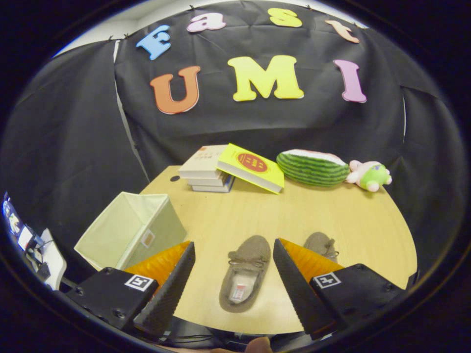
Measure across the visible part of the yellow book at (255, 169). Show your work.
Physical size ~ 25.9 cm
Edges: (220, 154), (284, 181)
Size in the image = sqrt((284 - 220)**2 + (181 - 154)**2) = 69 px
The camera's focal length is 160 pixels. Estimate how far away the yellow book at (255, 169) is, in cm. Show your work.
Depth = focal length * physical size / size in the image = 160 * 25.9 / 69 = 60.1 cm
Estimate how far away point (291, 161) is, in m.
0.588
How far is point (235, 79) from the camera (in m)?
0.627
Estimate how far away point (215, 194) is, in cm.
62.1
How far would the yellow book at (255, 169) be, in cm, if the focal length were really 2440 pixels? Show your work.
Depth = focal length * physical size / size in the image = 2440 * 25.9 / 69 = 915.9 cm
